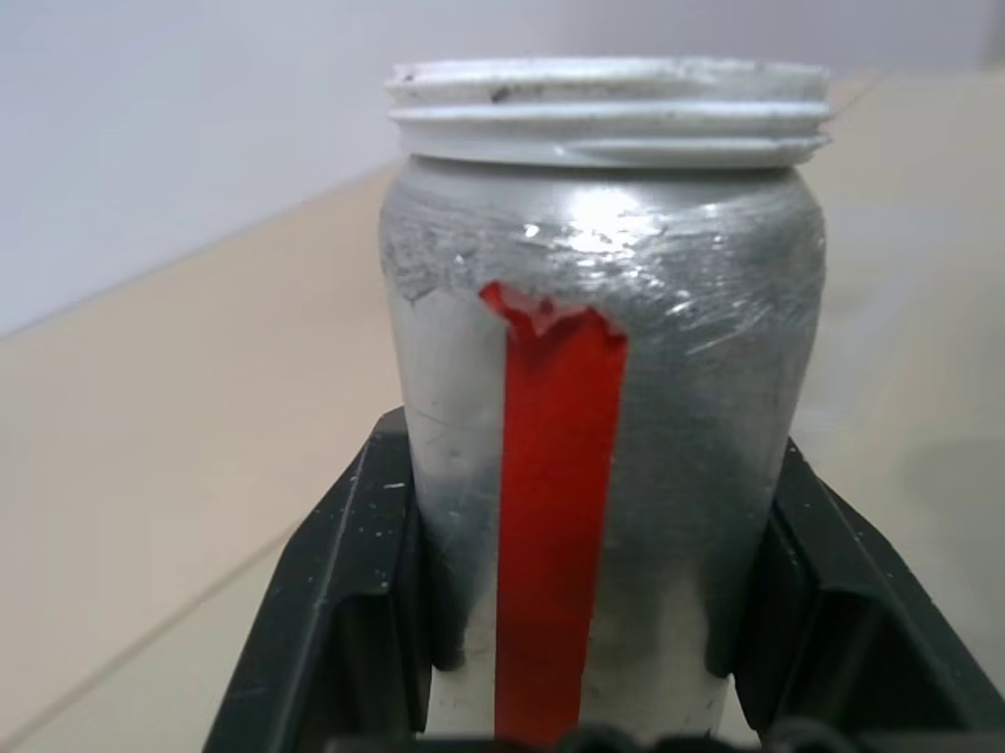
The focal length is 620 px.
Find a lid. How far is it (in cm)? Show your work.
Pixel: (559, 110)
Endpoints: (391, 112), (828, 112)
Apparent size = 828 - 391 = 437 px
Physical size ≈ 4.0 cm
Depth = focal length * physical size / apparent size = 620 * 4.0 / 437 = 5.7 cm
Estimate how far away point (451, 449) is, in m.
0.060
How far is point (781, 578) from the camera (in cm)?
6.3
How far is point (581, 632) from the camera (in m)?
0.063
